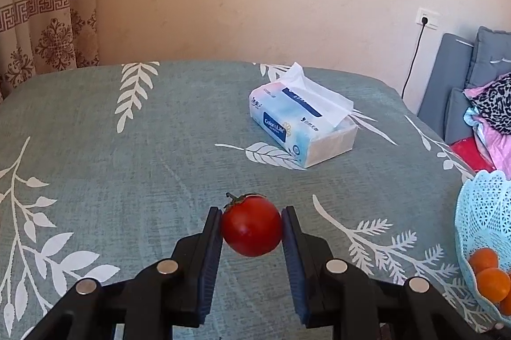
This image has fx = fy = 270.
Query: Viewing this photo on a small screen that starts at the top and scrolls down, which of the tissue pack or the small red tomato at 252,225 comes into view last?
Result: the small red tomato
Query: Does the small red tomato at 252,225 fail to be farther from the camera than the tissue pack?
Result: yes
